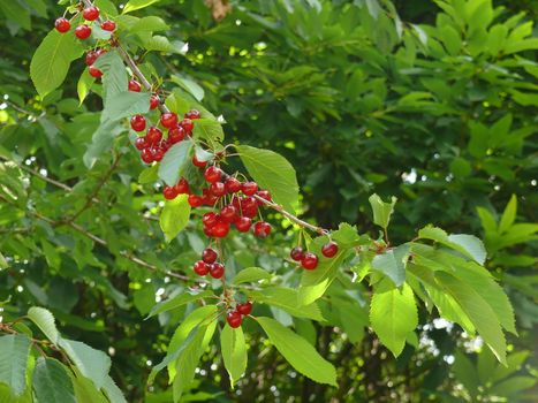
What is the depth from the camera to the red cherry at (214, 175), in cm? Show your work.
Edge pixels: (204, 174), (221, 174)
Physical size across the view: about 2.2 cm
Apparent size = 221 - 204 = 17 px
Focal length: about 850 px
Depth = focal length * physical size / apparent size = 850 * 2.2 / 17 = 110.0 cm
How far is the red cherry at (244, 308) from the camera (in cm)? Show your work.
Edge pixels: (235, 308), (252, 308)
Physical size across the view: about 2.2 cm
Apparent size = 252 - 235 = 17 px
Depth = focal length * physical size / apparent size = 850 * 2.2 / 17 = 110.0 cm
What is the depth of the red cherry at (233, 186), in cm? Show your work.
Edge pixels: (224, 184), (241, 184)
Physical size across the view: about 2.0 cm
Apparent size = 241 - 224 = 17 px
Depth = focal length * physical size / apparent size = 850 * 2.0 / 17 = 100.0 cm
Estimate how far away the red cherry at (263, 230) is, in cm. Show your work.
Edge pixels: (253, 229), (271, 229)
Physical size across the view: about 2.5 cm
Apparent size = 271 - 253 = 18 px
Depth = focal length * physical size / apparent size = 850 * 2.5 / 18 = 118.1 cm
